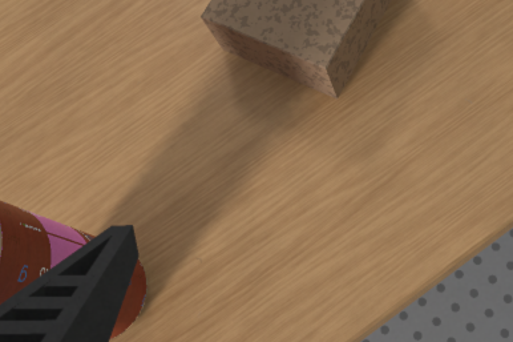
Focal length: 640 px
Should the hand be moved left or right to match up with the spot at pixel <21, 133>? The answer is left.
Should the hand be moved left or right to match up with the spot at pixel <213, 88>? The answer is left.
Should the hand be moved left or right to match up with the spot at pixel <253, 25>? The answer is left.
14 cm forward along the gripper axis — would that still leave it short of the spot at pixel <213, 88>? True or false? True.
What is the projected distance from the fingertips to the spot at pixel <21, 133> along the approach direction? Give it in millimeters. Close to 258 mm.
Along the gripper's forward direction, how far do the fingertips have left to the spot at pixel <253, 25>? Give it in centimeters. 24 cm.
